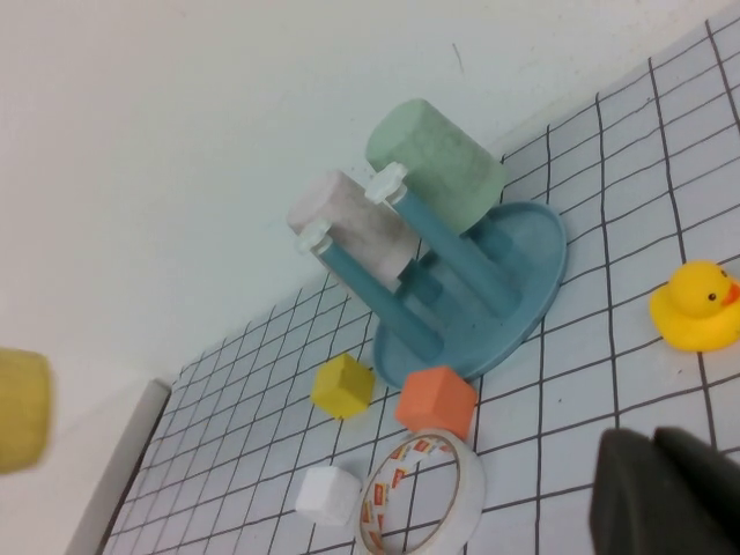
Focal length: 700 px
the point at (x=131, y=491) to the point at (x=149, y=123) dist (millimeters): 326
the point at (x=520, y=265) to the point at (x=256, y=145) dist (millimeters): 241
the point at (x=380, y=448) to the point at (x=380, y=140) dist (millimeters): 181
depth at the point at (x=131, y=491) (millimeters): 632
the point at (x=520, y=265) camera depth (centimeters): 42.6
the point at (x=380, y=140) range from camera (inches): 15.9
